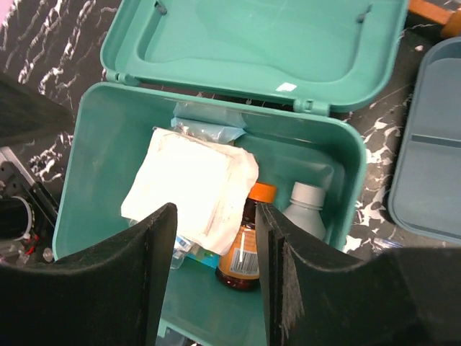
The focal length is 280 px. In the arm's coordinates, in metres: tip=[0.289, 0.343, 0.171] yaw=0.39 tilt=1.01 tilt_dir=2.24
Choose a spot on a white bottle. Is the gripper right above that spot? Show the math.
White bottle: at (307, 197)
Going straight down, the gripper lands at: (277, 202)
Offset right in the image ≈ 0.033 m
Offset up in the image ≈ 0.005 m
Image right, in the arm's axes = (cos(yaw), sin(yaw)) = (cos(0.39), sin(0.39)) = (0.925, 0.380)
Image up, in the arm's axes = (-sin(yaw), cos(yaw)) = (-0.380, 0.925)
Move = offset right × image right + offset up × image up = 0.033 × (0.925, 0.380) + 0.005 × (-0.380, 0.925) = (0.029, 0.017) m
New position = tip + move = (0.289, 0.343) + (0.029, 0.017) = (0.318, 0.360) m
Distance to move = √(0.029² + 0.017²) = 0.034 m
Lined up (within 0.02 m)? 0.034 ≥ 0.02, so no
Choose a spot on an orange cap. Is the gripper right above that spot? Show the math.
Orange cap: at (261, 192)
Going straight down, the gripper lands at: (277, 202)
Offset right in the image ≈ -0.007 m
Offset up in the image ≈ 0.009 m
Image right, in the arm's axes = (cos(yaw), sin(yaw)) = (cos(0.39), sin(0.39)) = (0.925, 0.380)
Image up, in the arm's axes = (-sin(yaw), cos(yaw)) = (-0.380, 0.925)
Move = offset right × image right + offset up × image up = -0.007 × (0.925, 0.380) + 0.009 × (-0.380, 0.925) = (-0.010, 0.006) m
New position = tip + move = (0.289, 0.343) + (-0.010, 0.006) = (0.279, 0.349) m
Distance to move = √((-0.010)² + 0.006²) = 0.012 m
Lined up (within 0.02 m)? 0.012 < 0.02, so yes
